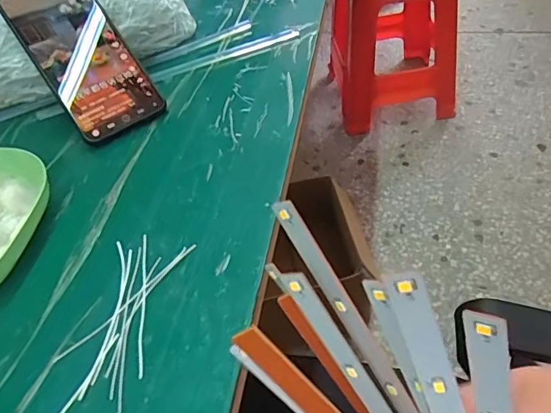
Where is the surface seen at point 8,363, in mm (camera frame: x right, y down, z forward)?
(-160, 94, 305)

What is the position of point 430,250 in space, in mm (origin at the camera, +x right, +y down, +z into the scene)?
(398, 113, 1157)

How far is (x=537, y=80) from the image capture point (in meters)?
1.472

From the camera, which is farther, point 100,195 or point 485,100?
point 485,100

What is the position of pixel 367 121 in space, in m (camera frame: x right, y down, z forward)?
(0.301, -0.277, 1.467)

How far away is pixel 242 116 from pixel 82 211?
6.08 inches

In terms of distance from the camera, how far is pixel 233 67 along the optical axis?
478 millimetres

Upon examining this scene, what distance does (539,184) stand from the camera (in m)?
1.228

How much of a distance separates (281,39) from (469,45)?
1499 mm

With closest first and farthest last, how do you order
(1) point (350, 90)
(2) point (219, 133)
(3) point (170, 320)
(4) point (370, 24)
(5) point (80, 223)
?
(3) point (170, 320) → (5) point (80, 223) → (2) point (219, 133) → (4) point (370, 24) → (1) point (350, 90)

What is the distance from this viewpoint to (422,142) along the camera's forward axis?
1395mm

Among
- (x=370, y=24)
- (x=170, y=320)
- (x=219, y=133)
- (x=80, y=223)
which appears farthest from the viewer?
(x=370, y=24)

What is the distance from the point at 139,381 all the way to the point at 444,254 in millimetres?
998

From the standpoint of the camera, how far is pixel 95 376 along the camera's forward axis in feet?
0.949

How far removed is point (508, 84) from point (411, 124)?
39.4 centimetres

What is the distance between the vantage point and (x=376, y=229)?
1230 millimetres

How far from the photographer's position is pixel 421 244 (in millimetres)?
1176

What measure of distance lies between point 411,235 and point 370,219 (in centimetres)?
12.1

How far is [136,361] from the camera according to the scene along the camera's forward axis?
0.954 feet

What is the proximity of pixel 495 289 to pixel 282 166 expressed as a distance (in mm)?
898

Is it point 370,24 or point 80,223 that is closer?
point 80,223

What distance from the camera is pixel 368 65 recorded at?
4.262 ft
